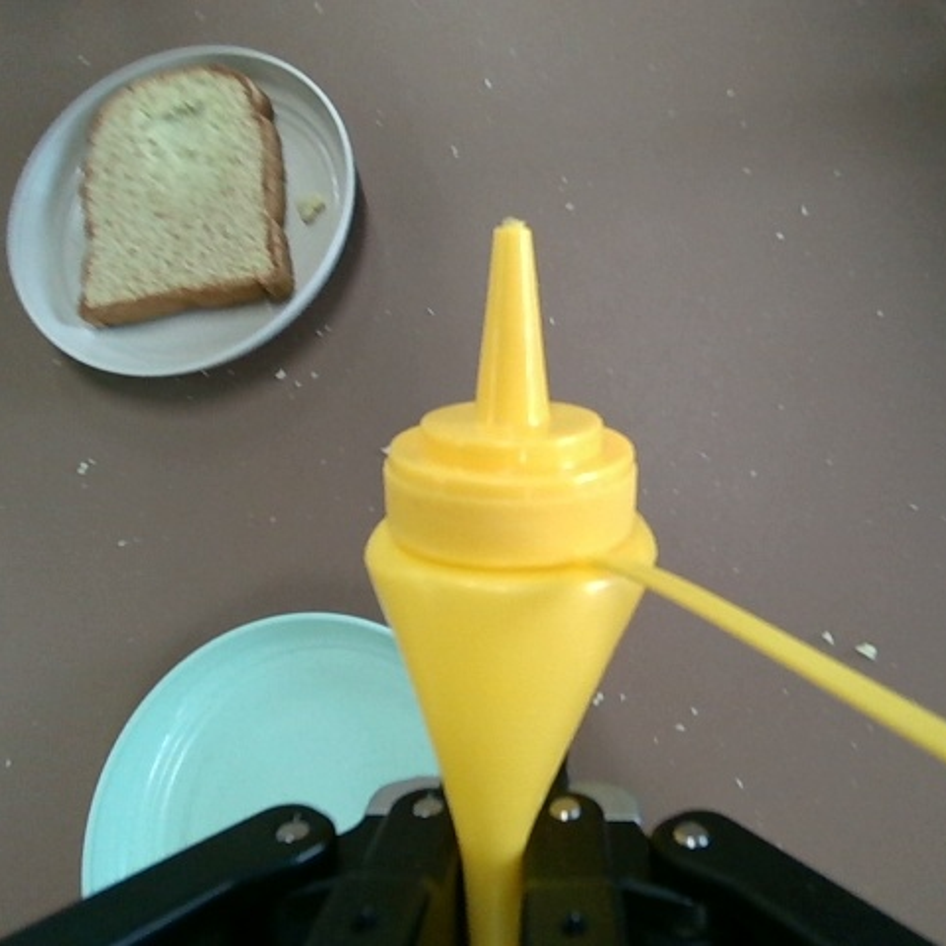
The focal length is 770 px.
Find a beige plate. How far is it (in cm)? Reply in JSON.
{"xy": [322, 221], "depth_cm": 42.1}
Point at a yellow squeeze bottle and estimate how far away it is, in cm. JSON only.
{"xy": [507, 592], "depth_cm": 10.2}
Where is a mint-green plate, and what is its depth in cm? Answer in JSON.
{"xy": [251, 749], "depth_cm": 35.8}
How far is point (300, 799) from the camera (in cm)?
35.1
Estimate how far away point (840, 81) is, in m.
0.410
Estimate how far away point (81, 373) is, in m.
0.425
